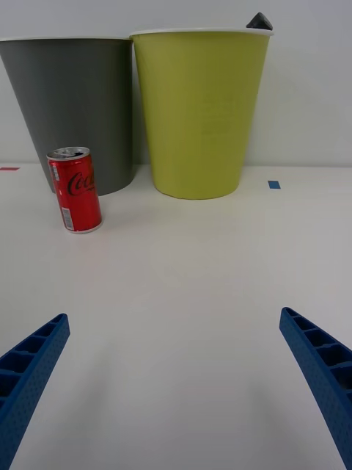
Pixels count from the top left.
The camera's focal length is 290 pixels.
Q: Estimate the true distance between the gray bin near (x=78, y=110) and the light green bin near (x=200, y=110). [cm] Roughly is fine. Reply in plain English.
A: Close to 18 cm.
Q: I need the length of the small red can. [cm] Roughly is fine. Reply in plain English.
A: Roughly 11 cm at its longest.
Q: How wide should I open the fingers to get around the small red can, in cm? Roughly is fine. Reply in plain English.
A: Something like 5 cm.
Q: If I'm looking through this camera, how far away is the small red can, in cm? Roughly is fine. Reply in plain English.
A: 35 cm from the camera.
